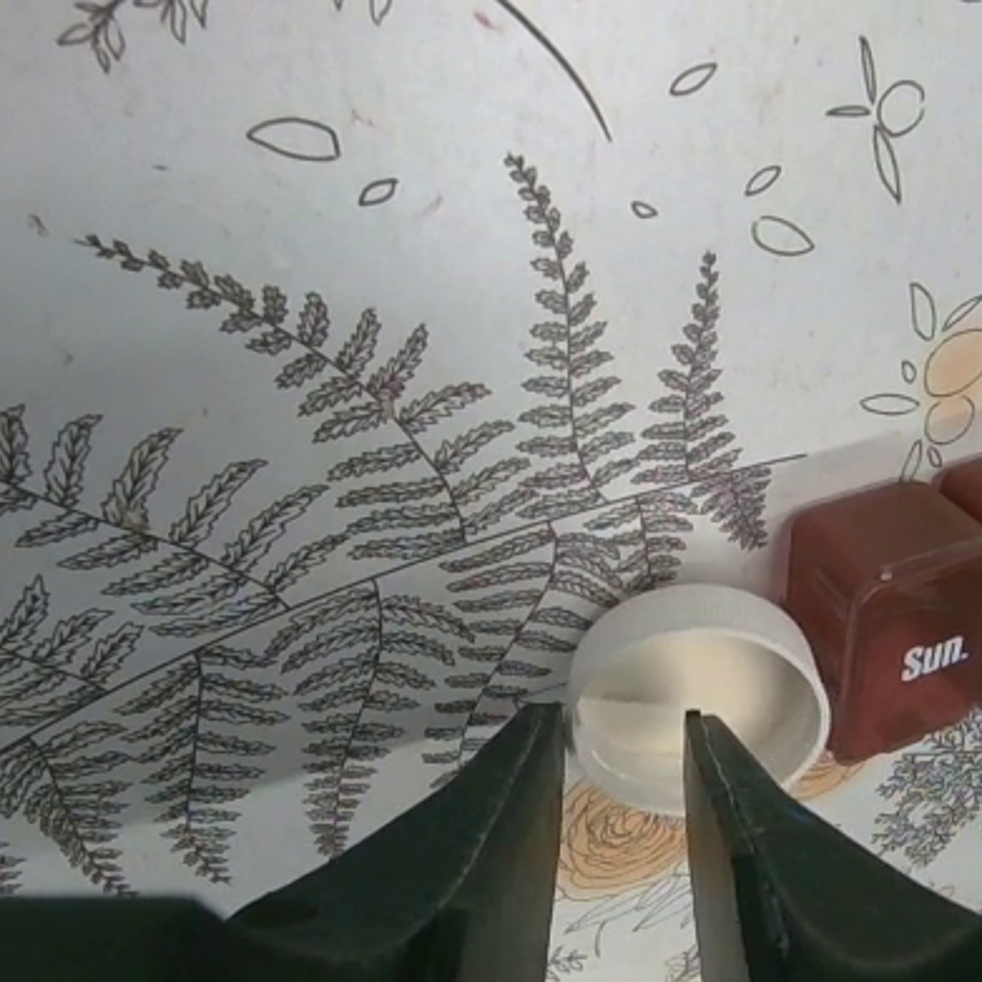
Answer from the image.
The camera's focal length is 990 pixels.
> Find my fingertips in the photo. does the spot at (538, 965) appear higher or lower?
lower
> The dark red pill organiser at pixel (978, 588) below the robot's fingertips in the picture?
no
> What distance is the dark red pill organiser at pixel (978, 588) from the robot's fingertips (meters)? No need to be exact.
0.06
